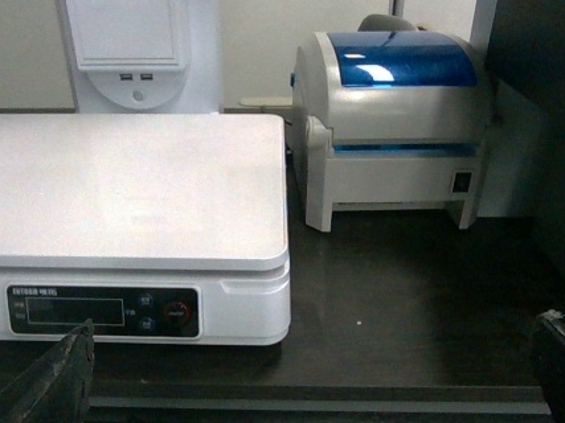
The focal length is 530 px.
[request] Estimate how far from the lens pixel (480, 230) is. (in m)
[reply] Roughly 0.554 meters
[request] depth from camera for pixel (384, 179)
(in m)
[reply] Roughly 0.520 meters
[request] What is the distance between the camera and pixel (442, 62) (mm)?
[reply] Roughly 502 millimeters
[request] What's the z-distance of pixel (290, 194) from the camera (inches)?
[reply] Roughly 23.9 inches
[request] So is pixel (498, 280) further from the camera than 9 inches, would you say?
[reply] Yes
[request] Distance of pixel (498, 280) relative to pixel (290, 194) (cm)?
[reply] Roughly 23.4 centimeters
